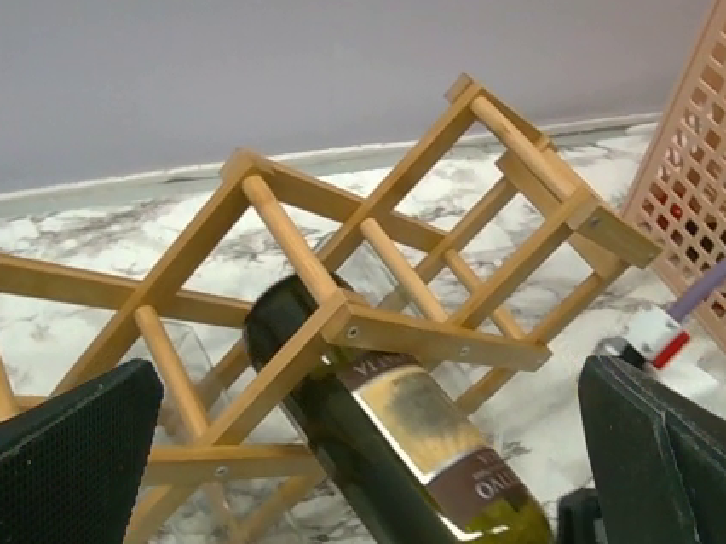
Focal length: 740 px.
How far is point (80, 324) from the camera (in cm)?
60.7
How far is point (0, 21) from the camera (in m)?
0.574
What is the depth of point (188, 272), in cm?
42.7
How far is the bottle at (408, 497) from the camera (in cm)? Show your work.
Physical size: about 7.1 cm
Endpoints: (368, 529), (483, 440)
Size in the image = sqrt((483 - 368)^2 + (529 - 440)^2) = 145 px
Distance from the camera = focal length * physical size / size in the image = 740 * 7.1 / 145 = 36.2 cm
